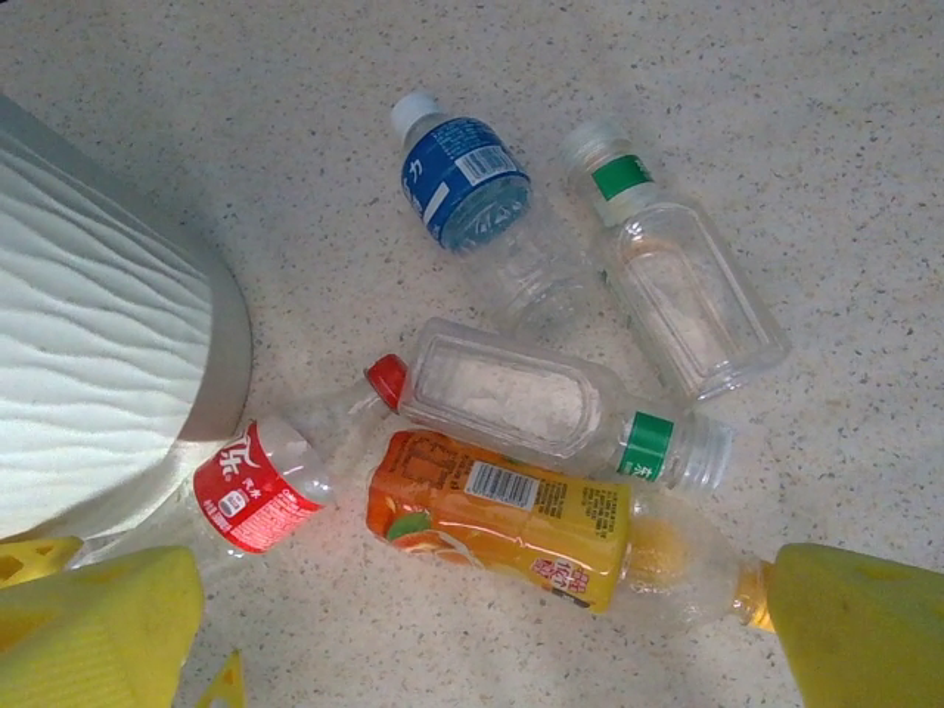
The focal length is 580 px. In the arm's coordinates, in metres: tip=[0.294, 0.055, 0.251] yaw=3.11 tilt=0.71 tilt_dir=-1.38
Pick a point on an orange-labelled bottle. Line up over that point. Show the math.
Orange-labelled bottle: at (509, 516)
Spot straight below the gripper: (554, 524)
Gap right in the picture ≈ -0.021 m
Gap up in the picture ≈ 0.003 m
Picture right, in the arm's axes = (cos(yaw), sin(yaw)) = (cos(3.11), sin(3.11)) = (-1.000, 0.032)
Picture up, in the arm's axes = (-sin(yaw), cos(yaw)) = (-0.032, -1.000)
Move = gap right × picture right + gap up × picture up = -0.021 × (-1.000, 0.032) + 0.003 × (-0.032, -1.000) = (0.021, -0.004) m
New position = tip + move = (0.294, 0.055) + (0.021, -0.004) = (0.315, 0.051) m
Length of the move = √(0.021² + (-0.004)²) = 0.021 m
Lined up to begin with (within 0.02 m)? 0.021 ≥ 0.02, so no
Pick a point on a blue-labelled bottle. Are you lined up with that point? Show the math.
Blue-labelled bottle: at (465, 185)
Spot straight below the gripper: (554, 524)
Gap right in the picture ≈ -0.039 m
Gap up in the picture ≈ 0.172 m
Picture right, in the arm's axes = (cos(yaw), sin(yaw)) = (cos(3.11), sin(3.11)) = (-1.000, 0.032)
Picture up, in the arm's axes = (-sin(yaw), cos(yaw)) = (-0.032, -1.000)
Move = gap right × picture right + gap up × picture up = -0.039 × (-1.000, 0.032) + 0.172 × (-0.032, -1.000) = (0.033, -0.173) m
New position = tip + move = (0.294, 0.055) + (0.033, -0.173) = (0.327, -0.118) m
Length of the move = √(0.033² + (-0.173)²) = 0.176 m
Lined up (within 0.02 m)? 0.176 ≥ 0.02, so no
